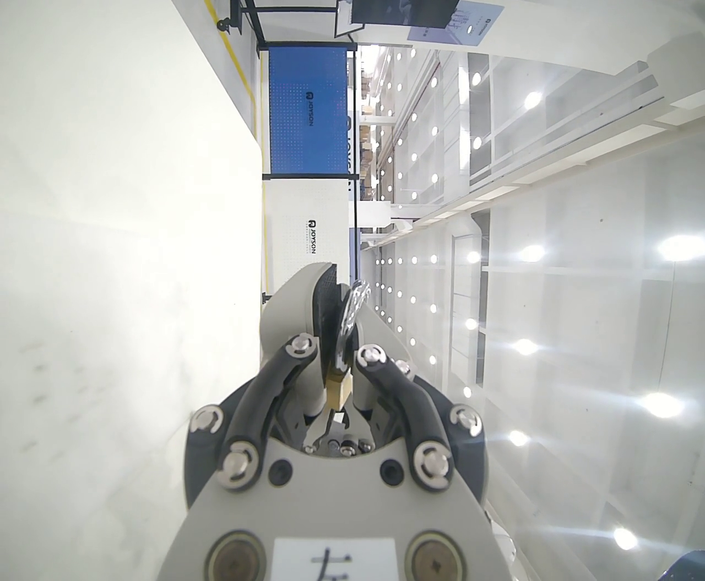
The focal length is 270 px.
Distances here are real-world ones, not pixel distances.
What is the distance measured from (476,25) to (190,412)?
389.7cm

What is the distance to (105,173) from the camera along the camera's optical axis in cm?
17.9

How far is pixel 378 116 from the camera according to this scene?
888.8 cm

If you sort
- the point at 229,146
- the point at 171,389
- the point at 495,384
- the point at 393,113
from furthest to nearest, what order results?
the point at 393,113 > the point at 495,384 > the point at 229,146 > the point at 171,389

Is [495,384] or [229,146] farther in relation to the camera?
[495,384]

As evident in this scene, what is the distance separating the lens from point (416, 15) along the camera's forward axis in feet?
6.42

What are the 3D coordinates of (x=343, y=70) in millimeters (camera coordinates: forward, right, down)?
(2855, 9, -2475)

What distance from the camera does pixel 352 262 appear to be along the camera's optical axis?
3.15m

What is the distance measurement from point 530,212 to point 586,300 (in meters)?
2.42

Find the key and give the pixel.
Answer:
(345,336)

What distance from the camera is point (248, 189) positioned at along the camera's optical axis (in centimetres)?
51.6

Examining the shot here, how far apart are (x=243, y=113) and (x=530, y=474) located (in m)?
9.39

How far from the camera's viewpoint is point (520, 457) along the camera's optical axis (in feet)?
21.45

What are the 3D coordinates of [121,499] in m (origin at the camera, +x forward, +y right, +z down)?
(0.198, -0.182, 0.173)

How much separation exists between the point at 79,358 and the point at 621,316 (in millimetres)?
7295

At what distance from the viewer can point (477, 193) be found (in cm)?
690.2

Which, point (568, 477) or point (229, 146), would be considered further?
point (568, 477)

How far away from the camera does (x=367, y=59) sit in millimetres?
8382
